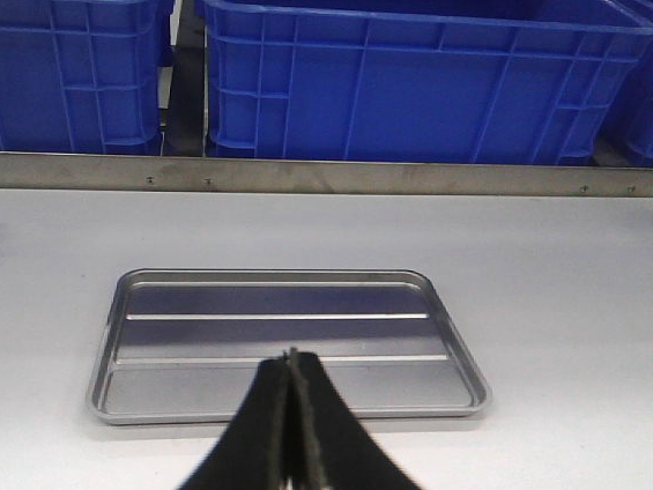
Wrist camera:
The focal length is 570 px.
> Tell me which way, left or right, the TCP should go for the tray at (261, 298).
left
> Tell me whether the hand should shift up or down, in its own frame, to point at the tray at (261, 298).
down
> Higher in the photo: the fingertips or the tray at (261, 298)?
the tray at (261, 298)
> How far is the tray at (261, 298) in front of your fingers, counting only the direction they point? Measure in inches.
11.4
